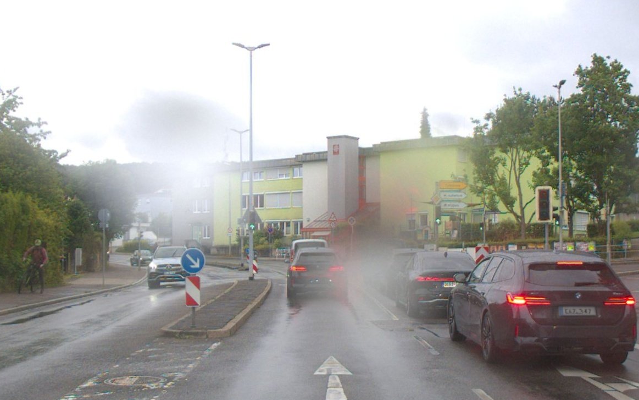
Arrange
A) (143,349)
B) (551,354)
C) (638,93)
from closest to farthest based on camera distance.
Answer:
1. (551,354)
2. (143,349)
3. (638,93)

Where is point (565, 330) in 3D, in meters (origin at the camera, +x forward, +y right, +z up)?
(11.09, 3.09, -1.57)

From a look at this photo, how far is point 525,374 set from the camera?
11130 millimetres

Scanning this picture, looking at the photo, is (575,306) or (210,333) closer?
(575,306)

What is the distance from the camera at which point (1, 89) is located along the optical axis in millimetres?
57502

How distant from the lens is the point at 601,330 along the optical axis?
36.6ft

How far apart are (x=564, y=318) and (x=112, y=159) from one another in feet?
217

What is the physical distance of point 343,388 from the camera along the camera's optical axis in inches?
365

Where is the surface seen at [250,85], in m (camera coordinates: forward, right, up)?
(40.64, -3.11, 4.96)

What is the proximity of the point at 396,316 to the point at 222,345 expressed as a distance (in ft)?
22.9

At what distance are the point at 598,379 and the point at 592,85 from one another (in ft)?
196

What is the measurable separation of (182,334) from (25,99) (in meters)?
46.4

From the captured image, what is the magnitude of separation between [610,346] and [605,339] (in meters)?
0.11

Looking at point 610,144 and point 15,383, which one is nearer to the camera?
point 15,383

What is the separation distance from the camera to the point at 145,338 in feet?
49.1

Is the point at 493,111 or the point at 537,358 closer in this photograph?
the point at 537,358

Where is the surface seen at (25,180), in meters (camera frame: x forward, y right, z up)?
(39.81, -13.10, 0.81)

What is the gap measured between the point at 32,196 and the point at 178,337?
86.7 feet

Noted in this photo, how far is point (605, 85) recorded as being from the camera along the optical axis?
217ft

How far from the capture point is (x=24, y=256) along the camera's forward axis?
32784 millimetres

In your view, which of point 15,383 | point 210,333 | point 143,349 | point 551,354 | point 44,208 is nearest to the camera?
point 15,383

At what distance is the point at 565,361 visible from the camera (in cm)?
1119

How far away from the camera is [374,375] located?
10.3 metres
